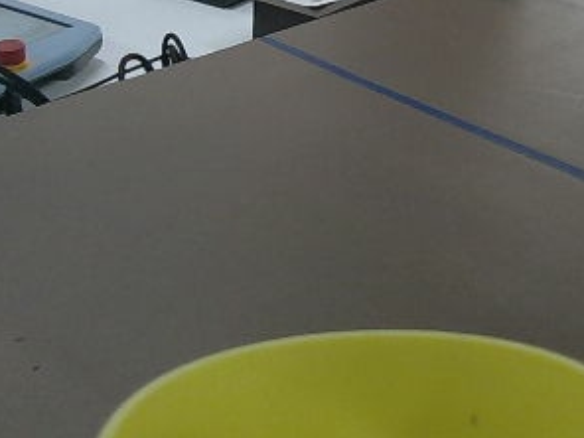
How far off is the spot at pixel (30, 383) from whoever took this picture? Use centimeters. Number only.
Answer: 38.0
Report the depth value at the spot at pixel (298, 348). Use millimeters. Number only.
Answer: 156
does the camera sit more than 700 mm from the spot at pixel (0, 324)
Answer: no
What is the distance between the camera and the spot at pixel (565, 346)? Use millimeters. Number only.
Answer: 414
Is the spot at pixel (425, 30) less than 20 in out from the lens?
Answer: no
